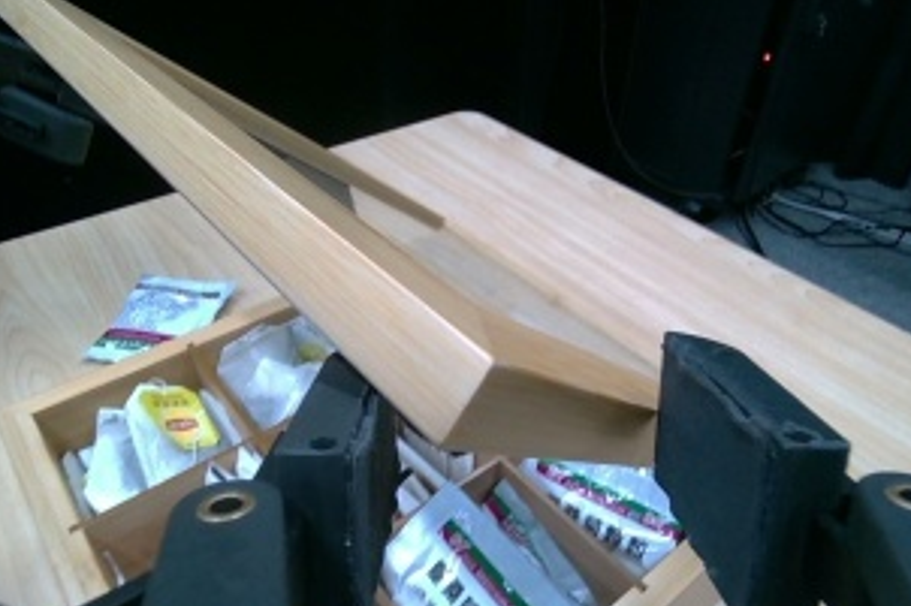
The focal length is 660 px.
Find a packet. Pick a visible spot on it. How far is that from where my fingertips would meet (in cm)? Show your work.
Where the fingertips would meet: pixel (524, 388), depth ≈ 11.2 cm
Packet: pixel (173, 306), depth ≈ 42.3 cm
Ahead = object depth − fingertip depth = 42.3 − 11.2 = 31.1 cm
Right of the fingertips ≈ -20.2 cm
Down from the fingertips ≈ -3.0 cm
Straight-line distance = √(ahead² + right² + down²) = √(31.1² + (-20.2)² + (-3.0)²) = 37.2 cm
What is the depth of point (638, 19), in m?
1.663
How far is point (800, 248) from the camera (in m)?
1.759
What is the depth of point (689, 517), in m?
0.091
